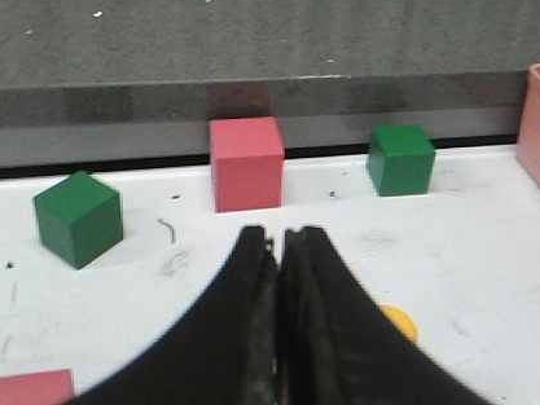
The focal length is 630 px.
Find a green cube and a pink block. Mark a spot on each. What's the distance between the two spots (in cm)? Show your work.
Green cube: pixel (79, 208), depth ≈ 48.8 cm
Pink block: pixel (246, 144), depth ≈ 55.4 cm
Difference across the image ≈ 13.2 cm
Depth difference = 55.4 - 48.8 = 6.6 cm
Total distance = √(difference across the image² + depth difference²) = √(13.2² + 6.6²) = 14.8 cm
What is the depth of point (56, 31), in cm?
64.2
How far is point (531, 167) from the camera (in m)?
0.628
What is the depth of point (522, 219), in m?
0.578
